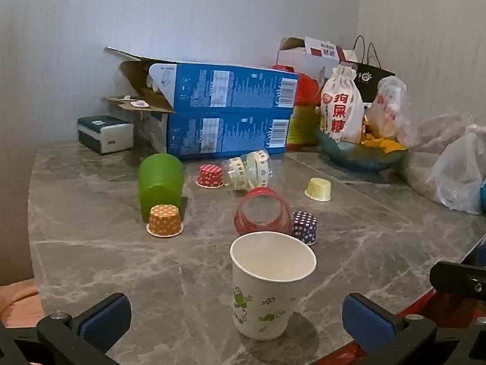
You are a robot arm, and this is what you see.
In a coordinate system for this image where y increases upward, would the white paper cup near x=273, y=265 get a lower y value than the green cup near x=161, y=173?
=> yes
If the green cup near x=161, y=173 and the white paper cup near x=273, y=265 exchange spots in this image, where does the green cup near x=161, y=173 sit relative to the white paper cup near x=273, y=265, right or left?
=> right
After a left-right flip of the picture, where would the white paper cup near x=273, y=265 sit relative to the green cup near x=161, y=173: right or left?
=> left
Using a heat-style depth colormap where near is light and far is dark, would the white paper cup near x=273, y=265 or the green cup near x=161, y=173 be the lighter patch? Answer the white paper cup near x=273, y=265 or the green cup near x=161, y=173.
=> the white paper cup
